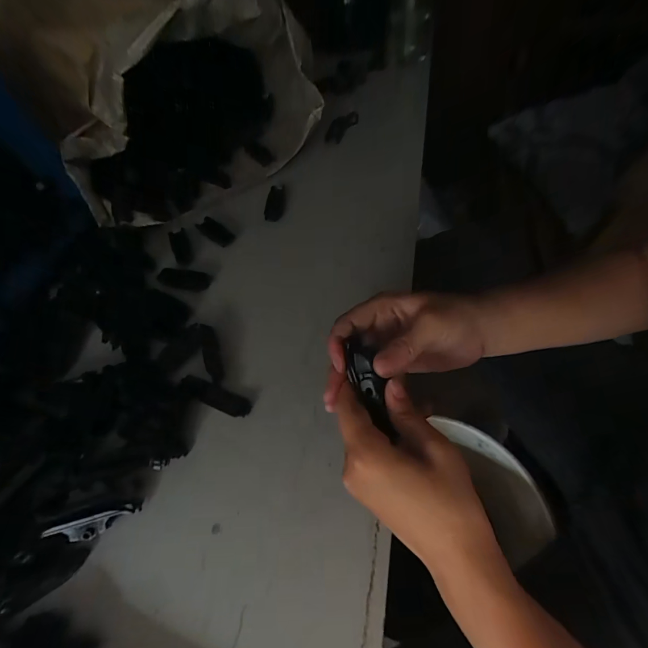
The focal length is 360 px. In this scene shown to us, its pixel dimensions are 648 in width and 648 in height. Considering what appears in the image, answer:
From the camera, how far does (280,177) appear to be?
55.8cm

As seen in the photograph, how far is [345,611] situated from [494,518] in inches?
18.43

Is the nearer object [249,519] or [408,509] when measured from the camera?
[408,509]

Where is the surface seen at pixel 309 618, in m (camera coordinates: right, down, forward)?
(-0.010, 0.205, 0.251)

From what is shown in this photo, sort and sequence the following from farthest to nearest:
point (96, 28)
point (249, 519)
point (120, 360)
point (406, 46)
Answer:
1. point (406, 46)
2. point (96, 28)
3. point (120, 360)
4. point (249, 519)

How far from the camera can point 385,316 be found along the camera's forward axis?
0.893ft

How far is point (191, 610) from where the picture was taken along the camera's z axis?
0.258 meters

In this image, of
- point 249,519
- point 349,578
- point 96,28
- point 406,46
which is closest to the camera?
point 349,578

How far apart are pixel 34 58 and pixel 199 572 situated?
614 mm

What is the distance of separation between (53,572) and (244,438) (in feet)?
0.553

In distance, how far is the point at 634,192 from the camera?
52.7cm

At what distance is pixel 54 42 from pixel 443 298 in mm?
549

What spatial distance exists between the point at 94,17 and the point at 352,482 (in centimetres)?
55.4

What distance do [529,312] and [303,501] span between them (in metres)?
0.239

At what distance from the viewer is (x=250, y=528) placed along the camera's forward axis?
0.936ft

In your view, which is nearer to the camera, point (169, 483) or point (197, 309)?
point (169, 483)

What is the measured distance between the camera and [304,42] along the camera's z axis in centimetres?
58.2

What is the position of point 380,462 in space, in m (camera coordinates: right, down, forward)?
(0.032, 0.078, 0.204)

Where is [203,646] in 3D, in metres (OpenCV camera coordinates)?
(-0.082, 0.219, 0.245)

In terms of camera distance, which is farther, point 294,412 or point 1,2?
point 1,2

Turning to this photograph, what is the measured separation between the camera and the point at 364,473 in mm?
208

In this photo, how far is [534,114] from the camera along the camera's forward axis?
810 millimetres

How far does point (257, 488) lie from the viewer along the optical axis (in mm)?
300
